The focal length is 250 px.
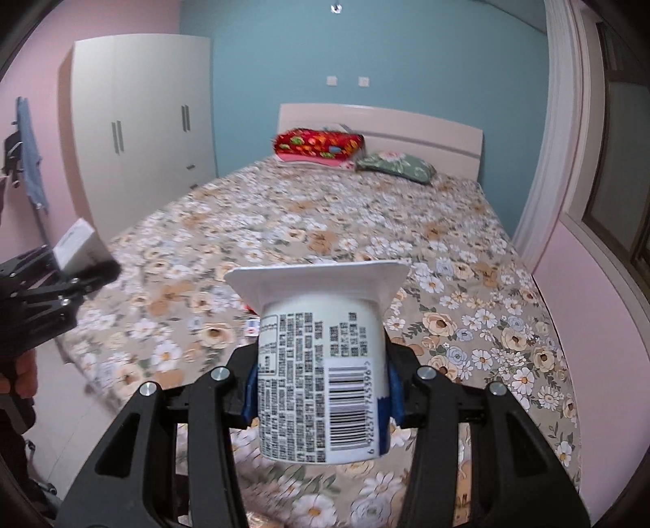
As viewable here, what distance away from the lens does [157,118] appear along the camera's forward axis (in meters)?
1.588

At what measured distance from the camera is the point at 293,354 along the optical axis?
70 millimetres

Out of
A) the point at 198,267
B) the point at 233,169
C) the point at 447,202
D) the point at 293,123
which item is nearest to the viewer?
the point at 198,267

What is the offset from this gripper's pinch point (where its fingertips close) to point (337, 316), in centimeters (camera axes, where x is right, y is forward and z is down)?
(0.3, -5.5, -2.1)

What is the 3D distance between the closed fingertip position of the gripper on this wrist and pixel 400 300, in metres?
0.557

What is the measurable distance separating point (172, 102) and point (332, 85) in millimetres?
1514

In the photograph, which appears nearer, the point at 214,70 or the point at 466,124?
the point at 466,124

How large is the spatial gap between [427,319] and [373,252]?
322mm

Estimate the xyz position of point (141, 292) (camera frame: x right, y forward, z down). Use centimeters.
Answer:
(-55.2, 61.3, 8.0)

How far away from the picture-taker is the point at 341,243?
0.866 metres

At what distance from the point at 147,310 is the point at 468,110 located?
2.339m

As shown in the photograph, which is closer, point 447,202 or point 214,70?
point 447,202

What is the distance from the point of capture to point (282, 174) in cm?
160.4

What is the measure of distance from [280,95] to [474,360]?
8.030 feet

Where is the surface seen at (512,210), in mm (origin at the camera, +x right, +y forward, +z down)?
(1679, 1691, -494)

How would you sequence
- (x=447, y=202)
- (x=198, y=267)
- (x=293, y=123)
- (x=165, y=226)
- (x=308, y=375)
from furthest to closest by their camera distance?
(x=293, y=123), (x=447, y=202), (x=165, y=226), (x=198, y=267), (x=308, y=375)

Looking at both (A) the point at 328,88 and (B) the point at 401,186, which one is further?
(A) the point at 328,88

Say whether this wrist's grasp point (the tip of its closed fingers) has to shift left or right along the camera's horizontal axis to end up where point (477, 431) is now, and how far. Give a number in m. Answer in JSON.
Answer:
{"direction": "right", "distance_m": 0.049}

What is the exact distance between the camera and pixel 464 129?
155.0cm

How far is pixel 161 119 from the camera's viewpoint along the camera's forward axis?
5.350ft

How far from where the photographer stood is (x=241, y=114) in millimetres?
2140

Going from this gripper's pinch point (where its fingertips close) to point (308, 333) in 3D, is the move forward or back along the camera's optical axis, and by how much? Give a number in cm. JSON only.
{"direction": "back", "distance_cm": 5.7}

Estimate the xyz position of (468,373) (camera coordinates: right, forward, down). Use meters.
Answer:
(0.319, 0.441, 0.235)

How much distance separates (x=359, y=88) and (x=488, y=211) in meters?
1.430

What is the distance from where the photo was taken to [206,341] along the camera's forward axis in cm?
50.2

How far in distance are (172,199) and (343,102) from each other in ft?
6.123

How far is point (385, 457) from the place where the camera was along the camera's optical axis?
0.309 m
